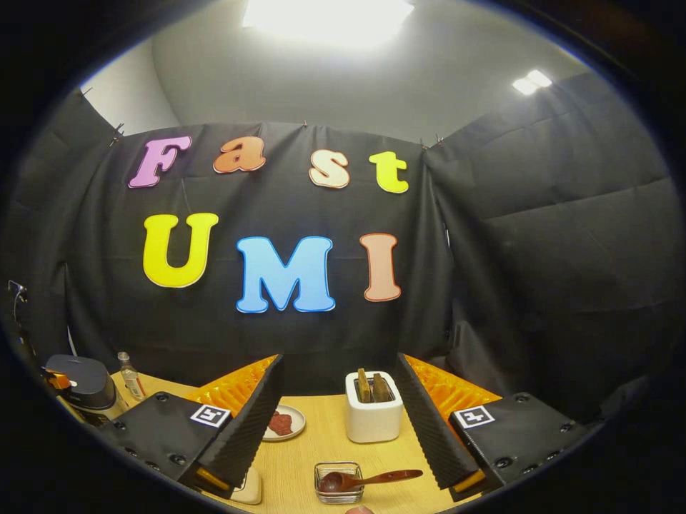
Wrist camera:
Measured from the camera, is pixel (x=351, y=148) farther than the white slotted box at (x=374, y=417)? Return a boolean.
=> true
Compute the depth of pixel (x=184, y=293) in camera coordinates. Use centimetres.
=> Approximately 71.8 centimetres.
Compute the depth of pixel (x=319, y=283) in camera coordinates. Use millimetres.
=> About 887 millimetres.
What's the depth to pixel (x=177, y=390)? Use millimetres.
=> Approximately 540 millimetres.
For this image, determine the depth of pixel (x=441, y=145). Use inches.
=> Roughly 48.7 inches from the viewpoint.
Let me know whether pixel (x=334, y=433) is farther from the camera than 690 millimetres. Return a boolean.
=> false
